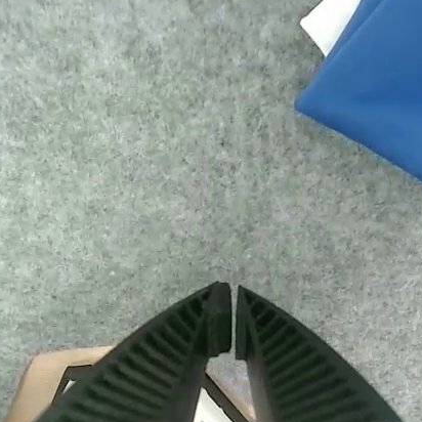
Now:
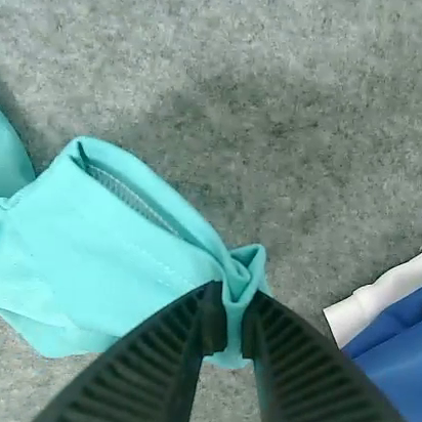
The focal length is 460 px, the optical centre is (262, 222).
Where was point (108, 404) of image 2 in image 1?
on the gripper
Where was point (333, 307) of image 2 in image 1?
[310, 15]
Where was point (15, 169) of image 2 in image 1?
out of view
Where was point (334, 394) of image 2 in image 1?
on the gripper
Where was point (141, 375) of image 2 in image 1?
on the gripper
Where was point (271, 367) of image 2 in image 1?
on the gripper
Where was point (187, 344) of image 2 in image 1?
on the gripper
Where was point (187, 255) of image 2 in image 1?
out of view
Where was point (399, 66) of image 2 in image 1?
out of view
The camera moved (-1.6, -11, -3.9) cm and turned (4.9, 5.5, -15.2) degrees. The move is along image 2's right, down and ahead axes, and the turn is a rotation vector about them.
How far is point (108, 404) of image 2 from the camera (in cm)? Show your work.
Match in image 1: it moves with the camera, so can't triangulate
Depth by eye ≈ 8.6 cm
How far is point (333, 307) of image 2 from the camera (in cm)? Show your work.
Match in image 1: (310, 15)
Lens distortion: small
Without the rotation = (310, 15) rotated by (-4.9, -5.5, 15.2) degrees = (311, 75)
Parallax in y = 75 - 307 = -232 px
Pixels from centre = 75 - 222 = -147 px
Depth = (focal length × move down - pixels from centre × move ahead) / parallax = (460 × (-11) - (-147) × (-3.9)) / (-232) = (-5060 - 573.3) / (-232) = -5633.3 / (-232) = 24.3 cm
